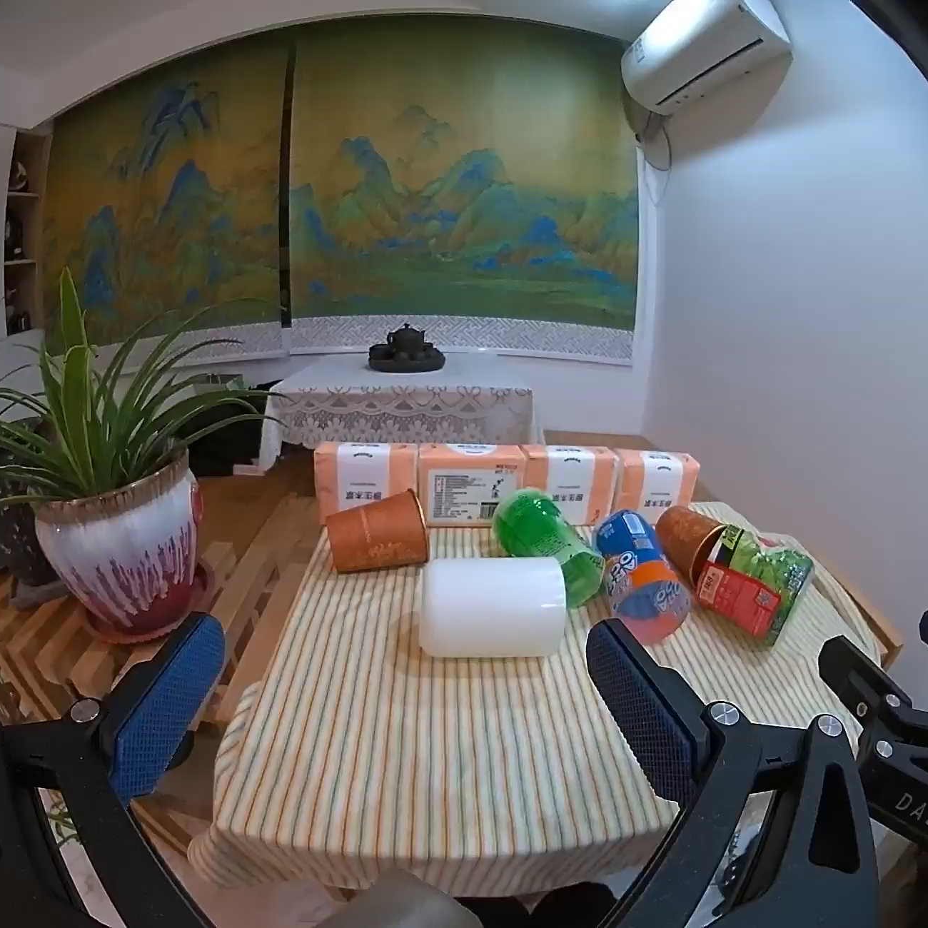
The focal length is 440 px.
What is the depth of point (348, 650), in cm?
31.3
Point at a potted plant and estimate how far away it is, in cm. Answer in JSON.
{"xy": [119, 536], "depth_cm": 27.1}
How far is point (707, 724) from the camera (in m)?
0.061
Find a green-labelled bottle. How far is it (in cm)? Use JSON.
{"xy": [548, 538], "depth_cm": 35.5}
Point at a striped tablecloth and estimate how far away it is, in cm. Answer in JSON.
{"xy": [405, 750], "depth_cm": 23.3}
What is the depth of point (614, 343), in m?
1.671
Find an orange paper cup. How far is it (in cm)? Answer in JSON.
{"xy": [380, 532], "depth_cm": 38.2}
